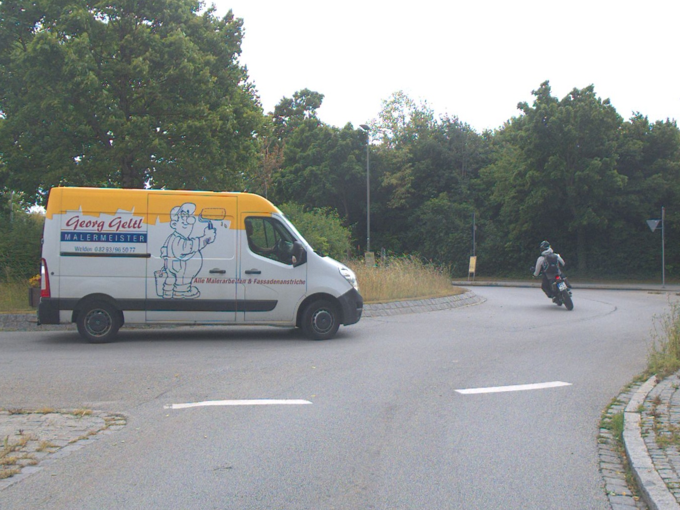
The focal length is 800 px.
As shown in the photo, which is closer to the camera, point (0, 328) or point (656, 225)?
point (0, 328)

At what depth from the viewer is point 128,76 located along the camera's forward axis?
65.7ft

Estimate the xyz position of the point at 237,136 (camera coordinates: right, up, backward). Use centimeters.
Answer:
(-262, 287, -2049)

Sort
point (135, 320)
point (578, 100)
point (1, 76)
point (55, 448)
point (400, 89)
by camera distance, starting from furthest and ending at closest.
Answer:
point (400, 89) > point (578, 100) > point (1, 76) > point (135, 320) > point (55, 448)

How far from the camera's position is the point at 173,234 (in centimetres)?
1319

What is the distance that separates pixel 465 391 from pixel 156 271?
619cm

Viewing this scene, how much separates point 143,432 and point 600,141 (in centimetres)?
3720

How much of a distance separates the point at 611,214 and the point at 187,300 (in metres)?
31.2

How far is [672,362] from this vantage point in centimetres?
975

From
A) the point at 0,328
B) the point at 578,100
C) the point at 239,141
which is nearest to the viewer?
the point at 0,328

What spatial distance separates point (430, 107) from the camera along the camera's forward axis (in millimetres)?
51267

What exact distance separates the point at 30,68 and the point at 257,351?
953cm

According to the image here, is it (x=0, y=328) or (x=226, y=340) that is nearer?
(x=226, y=340)

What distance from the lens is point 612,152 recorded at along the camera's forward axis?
38057mm

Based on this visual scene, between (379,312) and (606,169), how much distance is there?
2409 cm

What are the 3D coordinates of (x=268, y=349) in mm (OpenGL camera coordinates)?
(-1097, -1376, -12316)

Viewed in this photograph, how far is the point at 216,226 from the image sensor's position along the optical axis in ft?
43.7

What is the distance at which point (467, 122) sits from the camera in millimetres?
48907

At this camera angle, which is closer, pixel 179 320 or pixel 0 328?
pixel 179 320

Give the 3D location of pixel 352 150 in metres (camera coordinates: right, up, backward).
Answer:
(0.79, 6.24, -50.33)

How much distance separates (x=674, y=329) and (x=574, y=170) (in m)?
29.0

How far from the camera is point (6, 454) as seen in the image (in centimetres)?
601

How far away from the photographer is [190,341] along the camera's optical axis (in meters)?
13.3
